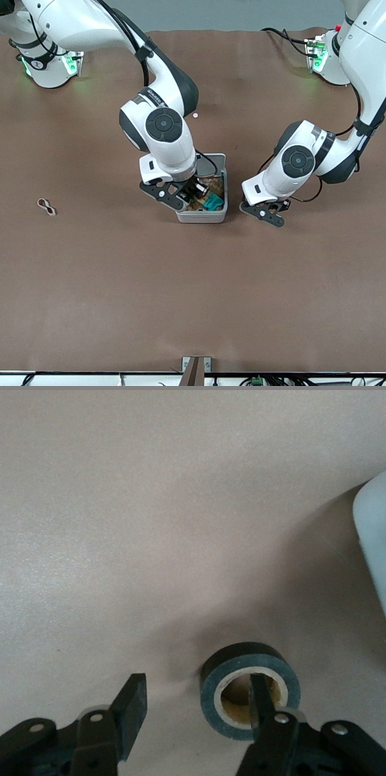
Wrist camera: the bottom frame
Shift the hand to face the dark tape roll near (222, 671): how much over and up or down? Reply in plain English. 0.5 inches to the right and 0.7 inches up.
